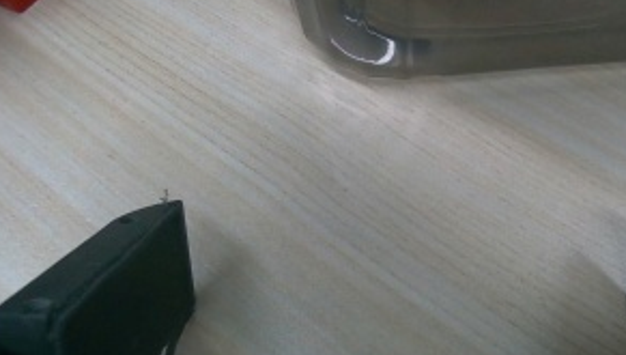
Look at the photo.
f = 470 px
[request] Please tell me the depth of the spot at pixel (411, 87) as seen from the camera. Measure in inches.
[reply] 4.8 inches.
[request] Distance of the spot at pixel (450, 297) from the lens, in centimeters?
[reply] 9.4 centimeters.
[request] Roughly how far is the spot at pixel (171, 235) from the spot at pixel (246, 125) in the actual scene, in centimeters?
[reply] 4.7 centimeters.
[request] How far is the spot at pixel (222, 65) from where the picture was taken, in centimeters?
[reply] 13.0 centimeters.
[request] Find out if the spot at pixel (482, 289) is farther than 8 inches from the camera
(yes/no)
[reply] No.
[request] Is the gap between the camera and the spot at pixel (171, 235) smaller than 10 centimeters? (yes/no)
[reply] Yes.
